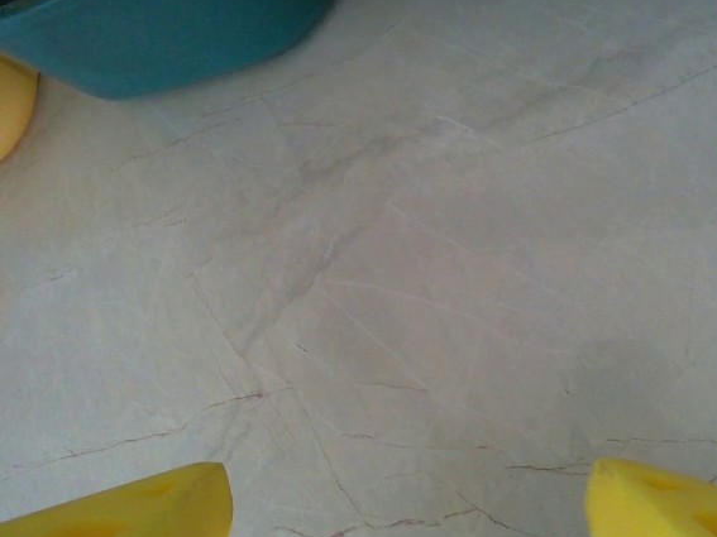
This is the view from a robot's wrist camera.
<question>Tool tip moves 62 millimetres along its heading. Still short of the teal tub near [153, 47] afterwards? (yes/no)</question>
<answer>yes</answer>
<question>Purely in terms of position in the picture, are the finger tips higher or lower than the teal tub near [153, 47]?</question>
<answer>lower</answer>
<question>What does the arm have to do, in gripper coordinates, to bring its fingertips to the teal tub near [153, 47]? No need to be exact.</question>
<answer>left by 0.09 metres, then up by 0.08 metres, then forward by 0.12 metres</answer>
